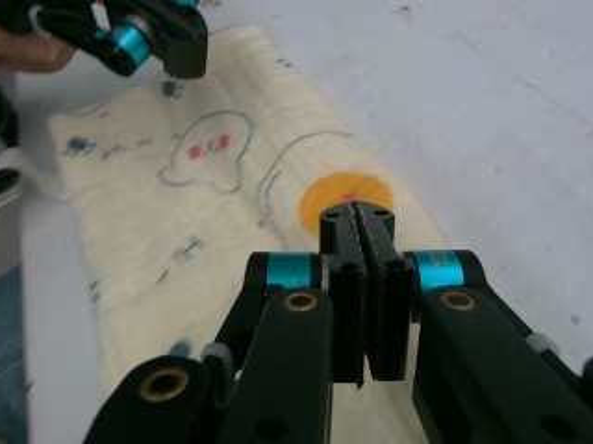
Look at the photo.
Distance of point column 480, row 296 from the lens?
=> approx. 6.9 centimeters
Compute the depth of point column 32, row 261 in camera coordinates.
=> approx. 21.8 centimeters
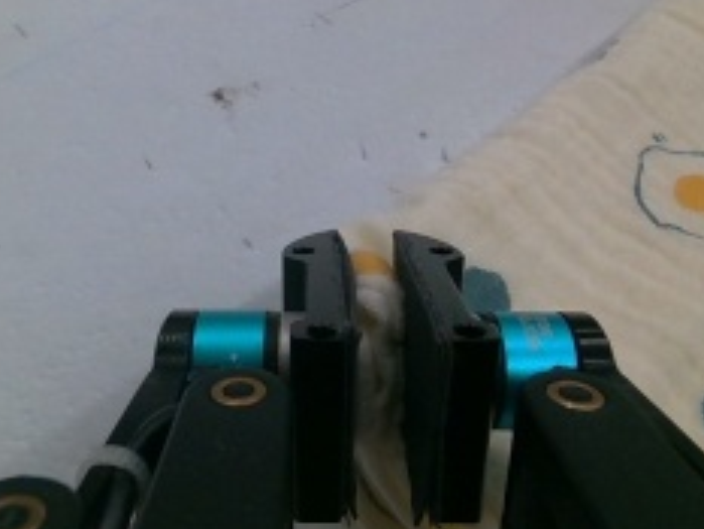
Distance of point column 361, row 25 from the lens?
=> approx. 18.5 centimeters
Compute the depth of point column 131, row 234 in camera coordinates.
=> approx. 14.2 centimeters
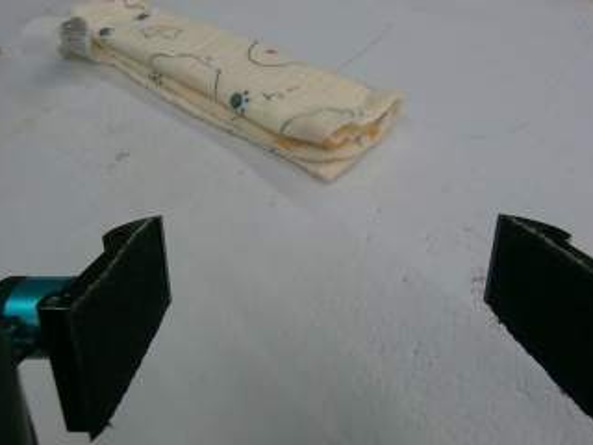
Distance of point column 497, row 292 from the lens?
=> approx. 9.7 centimeters
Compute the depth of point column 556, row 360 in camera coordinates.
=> approx. 8.1 centimeters
